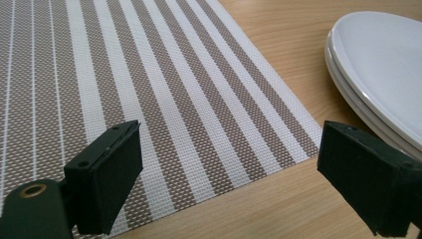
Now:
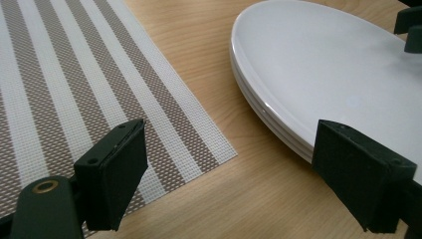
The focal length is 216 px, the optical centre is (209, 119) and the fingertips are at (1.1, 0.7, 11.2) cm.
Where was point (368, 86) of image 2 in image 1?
out of view
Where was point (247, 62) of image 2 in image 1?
[348, 62]
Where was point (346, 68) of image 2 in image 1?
out of view
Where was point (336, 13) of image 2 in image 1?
out of view
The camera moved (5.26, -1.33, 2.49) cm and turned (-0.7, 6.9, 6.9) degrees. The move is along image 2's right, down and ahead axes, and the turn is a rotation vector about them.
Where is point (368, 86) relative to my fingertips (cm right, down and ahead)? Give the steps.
Same point in image 1: out of view, so can't triangulate
Depth ≈ 18.6 cm
Right of the camera = (x - centre x) * depth / focal length = (368 - 209) * 18.6 / 216 = 13.7 cm
Down from the camera = (y - centre y) * depth / focal length = (86 - 119) * 18.6 / 216 = -2.8 cm
Offset = (right, down, depth) - fingertips = (13.7, -2.8, 18.6) - (1.1, 0.7, 11.2) = (12.6, -3.5, 7.4) cm
Would closing now pinch that exact spot? no
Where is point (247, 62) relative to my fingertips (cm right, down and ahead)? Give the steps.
Same point in image 1: (348, 62)
Lens distortion: small
Corrected for the turn = (348, 62) rotated by (0.7, -6.9, -6.9) degrees = (307, 49)
Disparity in x = 307 - 247 = 60 px
Pixels from centre = 307 - 209 = 98 px
Depth = (focal length * move right - pixels from centre * move ahead) / disparity = (216 * 5.26 - 98 * 2.49) / 60 = (1136.16 - 244.02) / 60 = 892.14 / 60 = 14.9 cm
Right of the camera = (x - centre x) * depth / focal length = (247 - 209) * 14.9 / 216 = 2.6 cm
Down from the camera = (y - centre y) * depth / focal length = (62 - 119) * 14.9 / 216 = -3.9 cm
Offset = (right, down, depth) - fingertips = (2.6, -3.9, 14.9) - (1.1, 0.7, 11.2) = (1.5, -4.6, 3.7) cm
Would closing now pinch that exact spot? no
